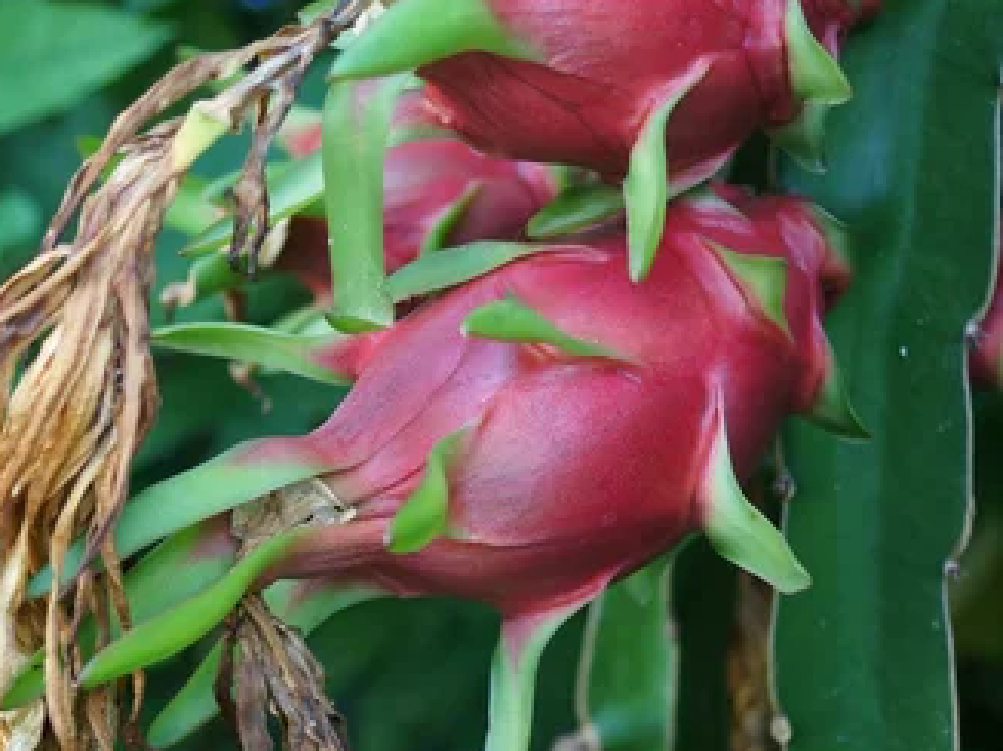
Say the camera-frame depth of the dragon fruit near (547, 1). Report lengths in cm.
Roughly 56.1 centimeters
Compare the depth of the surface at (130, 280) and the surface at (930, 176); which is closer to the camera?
The surface at (130, 280)
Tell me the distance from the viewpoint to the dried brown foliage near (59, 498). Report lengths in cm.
Roughly 55.5 centimeters
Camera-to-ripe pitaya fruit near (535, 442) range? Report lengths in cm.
Roughly 55.4 centimeters
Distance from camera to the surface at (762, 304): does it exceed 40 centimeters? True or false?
True
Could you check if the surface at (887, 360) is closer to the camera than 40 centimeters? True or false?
False
